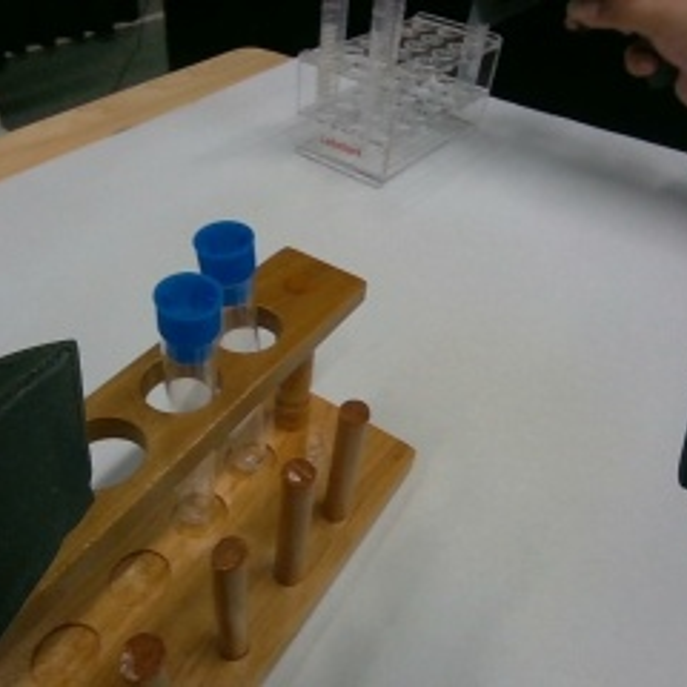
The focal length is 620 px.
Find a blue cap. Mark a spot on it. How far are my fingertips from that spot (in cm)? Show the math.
Where the fingertips would meet: at (379, 386), depth ≈ 11.4 cm
Blue cap: at (184, 293), depth ≈ 14.9 cm
Ahead = object depth - fingertip depth = 14.9 - 11.4 = 3.5 cm
Right of the fingertips ≈ -4.3 cm
Down from the fingertips ≈ -2.0 cm
Distance = √(ahead² + right² + down²) = √(3.5² + (-4.3)² + (-2.0)²) = 5.9 cm
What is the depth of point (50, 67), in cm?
214.7
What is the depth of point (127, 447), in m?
0.26
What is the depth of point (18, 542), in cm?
7.2
